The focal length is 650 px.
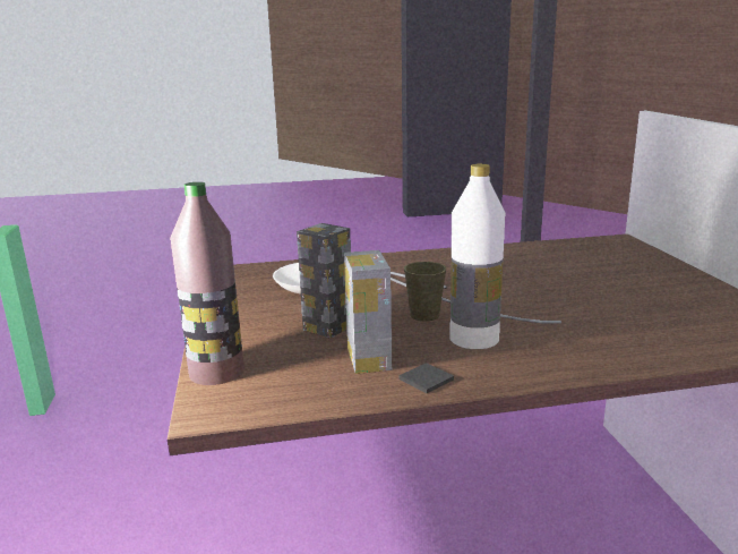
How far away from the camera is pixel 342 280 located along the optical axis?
118.3cm

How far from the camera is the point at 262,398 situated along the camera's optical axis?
39.15 inches

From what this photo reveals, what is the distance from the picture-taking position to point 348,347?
1137mm

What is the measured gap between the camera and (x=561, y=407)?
209.4 centimetres

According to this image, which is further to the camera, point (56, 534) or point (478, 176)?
point (56, 534)

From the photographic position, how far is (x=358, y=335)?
3.395 feet

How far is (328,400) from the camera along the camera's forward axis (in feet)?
3.222

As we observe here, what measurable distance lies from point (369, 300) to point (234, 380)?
0.252 m

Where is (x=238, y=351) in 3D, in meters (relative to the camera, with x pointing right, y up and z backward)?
(-0.208, -0.119, -1.049)

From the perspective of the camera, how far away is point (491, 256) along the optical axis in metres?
1.077

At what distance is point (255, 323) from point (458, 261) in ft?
1.381

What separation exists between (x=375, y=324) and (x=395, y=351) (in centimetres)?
11.6

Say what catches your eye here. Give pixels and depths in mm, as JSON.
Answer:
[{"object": "cup", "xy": [425, 289], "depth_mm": 1217}, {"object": "box", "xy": [323, 278], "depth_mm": 1153}, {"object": "bottle", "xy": [206, 291], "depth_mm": 985}]

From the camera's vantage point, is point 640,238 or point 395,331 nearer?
point 395,331

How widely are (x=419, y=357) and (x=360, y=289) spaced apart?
0.181m

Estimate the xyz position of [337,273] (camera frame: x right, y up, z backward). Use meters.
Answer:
(-0.055, 0.006, -1.168)

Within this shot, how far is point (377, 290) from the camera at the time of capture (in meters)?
1.015
